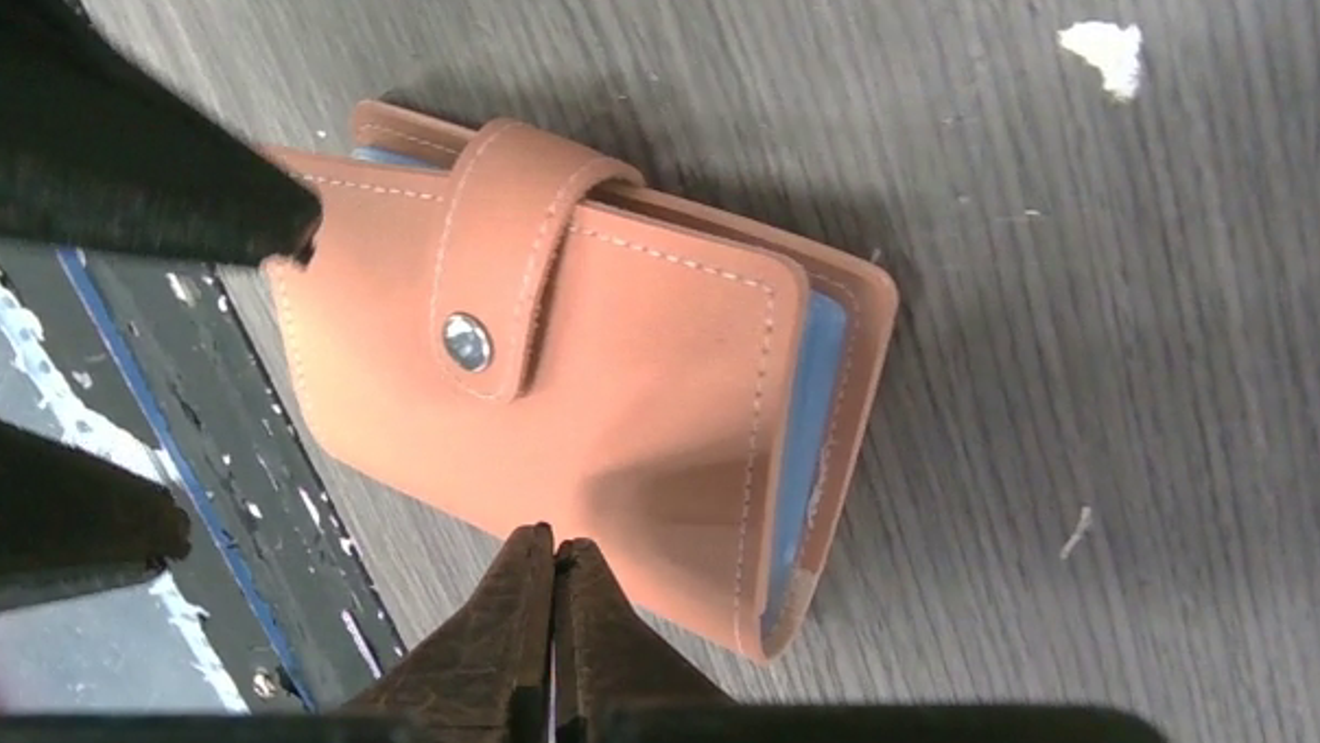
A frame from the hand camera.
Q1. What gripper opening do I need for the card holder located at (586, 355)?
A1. From the image, the width of the card holder located at (586, 355) is estimated at 9.7 cm.

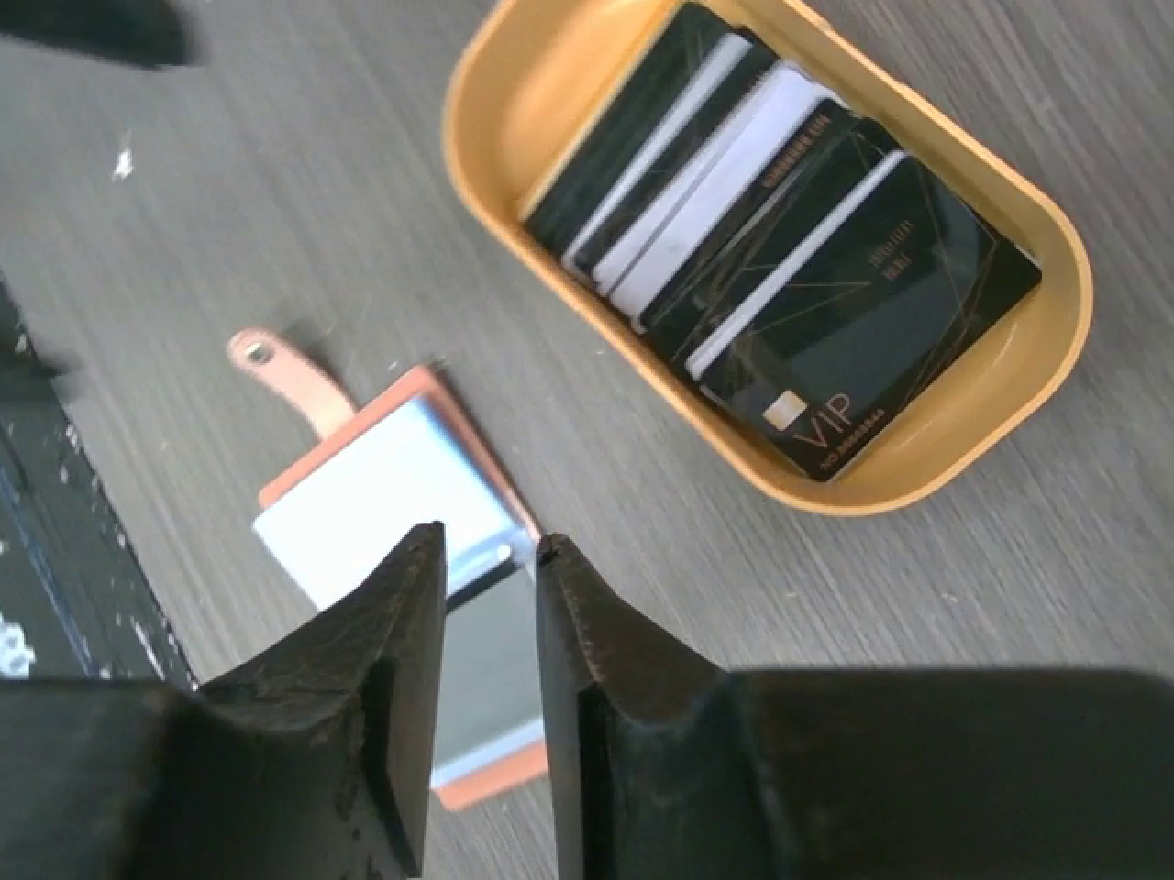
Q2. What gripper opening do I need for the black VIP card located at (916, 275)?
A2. From the image, the width of the black VIP card located at (916, 275) is estimated at 5.2 cm.

